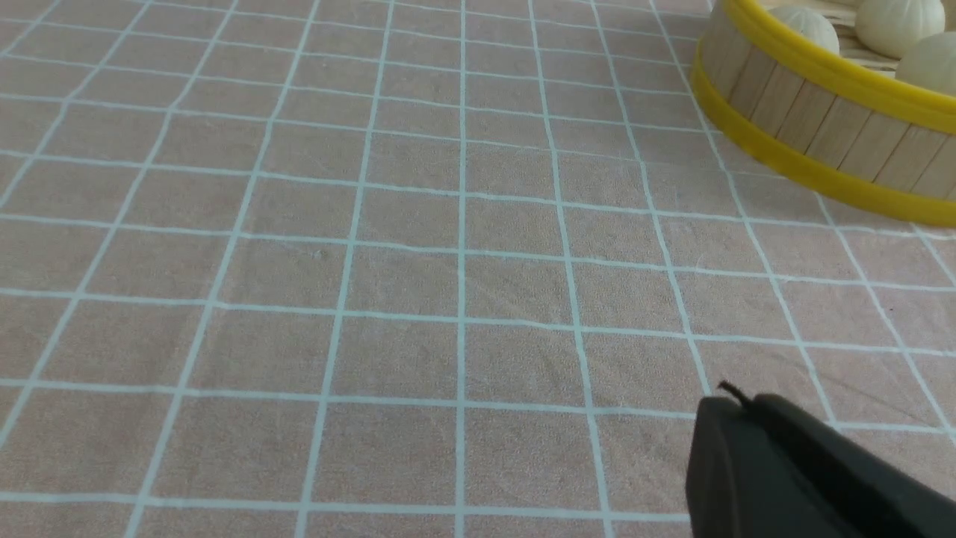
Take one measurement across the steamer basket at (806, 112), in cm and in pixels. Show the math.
Physical size ~ 6.7 cm
Edges: (802, 184), (859, 66)
Size in pixels = sqrt((859 - 802)**2 + (184 - 66)**2) = 131 px
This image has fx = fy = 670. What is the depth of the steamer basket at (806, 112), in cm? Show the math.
Distance = focal length * physical size / size in pixels = 670 * 6.7 / 131 = 34.3 cm
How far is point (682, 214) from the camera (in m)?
0.344
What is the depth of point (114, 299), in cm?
25.4
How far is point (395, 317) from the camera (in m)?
0.268
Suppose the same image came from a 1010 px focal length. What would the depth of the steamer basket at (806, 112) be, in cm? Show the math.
Distance = focal length * physical size / size in pixels = 1010 * 6.7 / 131 = 51.7 cm
